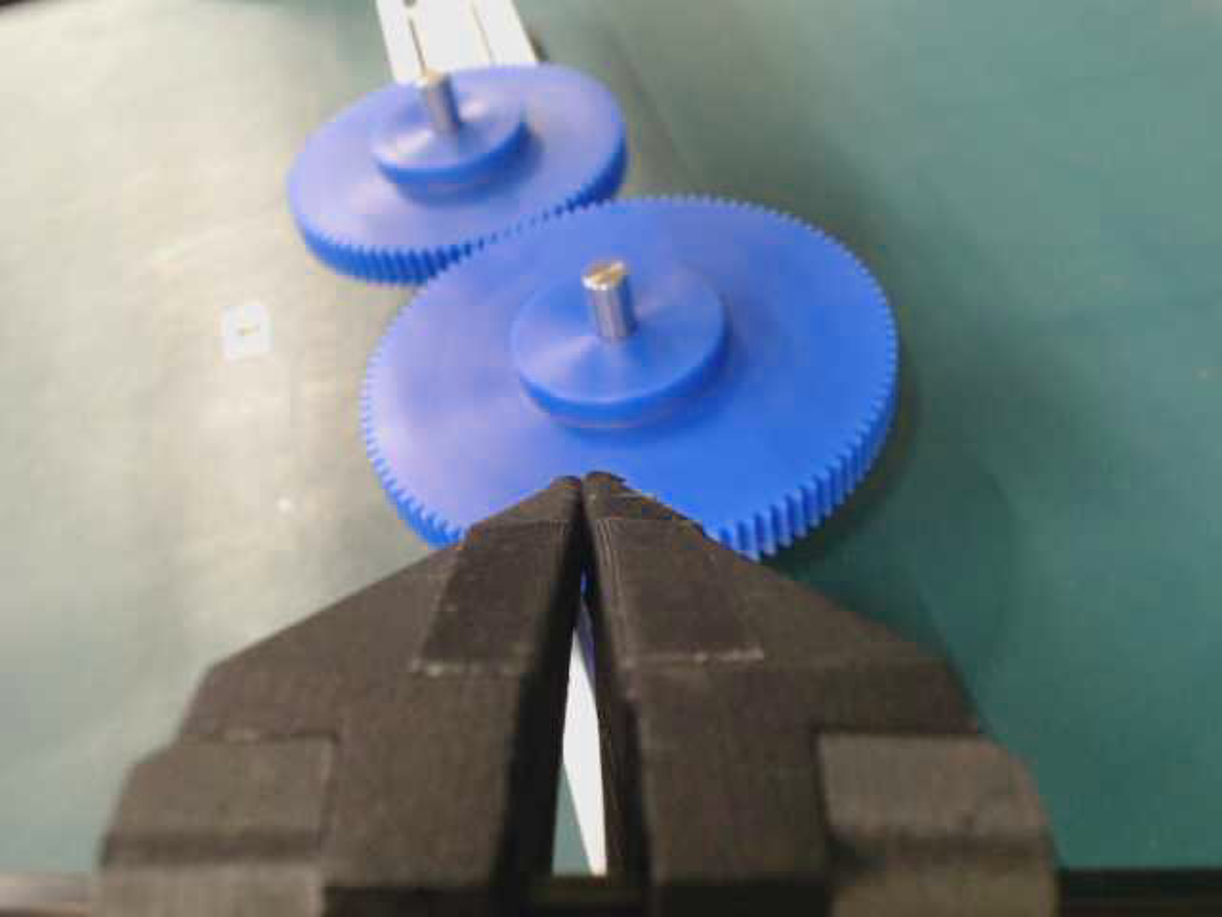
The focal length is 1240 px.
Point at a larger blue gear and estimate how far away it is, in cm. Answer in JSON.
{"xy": [745, 415], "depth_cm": 32.1}
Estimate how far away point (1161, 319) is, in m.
0.393
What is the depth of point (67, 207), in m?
0.560
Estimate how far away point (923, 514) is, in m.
0.355
